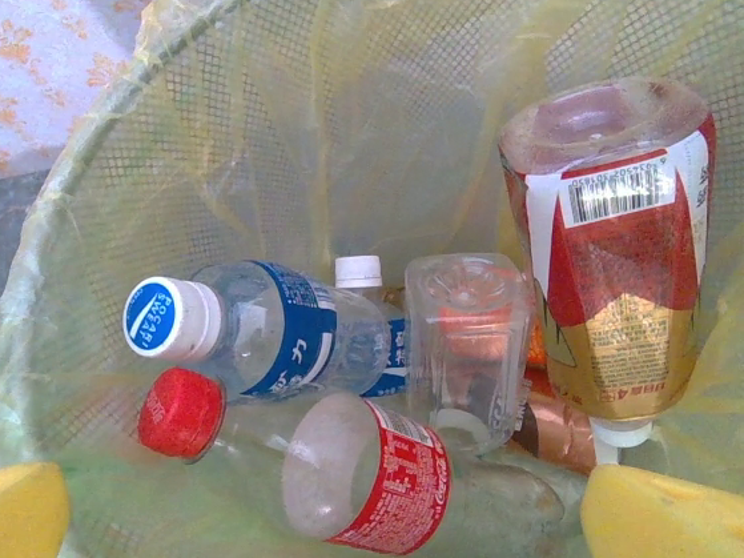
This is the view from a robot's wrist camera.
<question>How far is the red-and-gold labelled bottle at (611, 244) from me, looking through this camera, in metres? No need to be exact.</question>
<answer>~0.19 metres.</answer>
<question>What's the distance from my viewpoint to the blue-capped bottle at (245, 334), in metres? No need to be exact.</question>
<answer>~0.20 metres.</answer>
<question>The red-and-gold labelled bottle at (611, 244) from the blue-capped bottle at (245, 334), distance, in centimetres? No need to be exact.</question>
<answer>~14 centimetres.</answer>
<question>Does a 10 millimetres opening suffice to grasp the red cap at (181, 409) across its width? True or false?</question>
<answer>False.</answer>
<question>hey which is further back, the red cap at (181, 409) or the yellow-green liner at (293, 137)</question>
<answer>The yellow-green liner.</answer>
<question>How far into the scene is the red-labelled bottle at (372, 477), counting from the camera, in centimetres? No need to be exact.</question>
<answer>~21 centimetres.</answer>
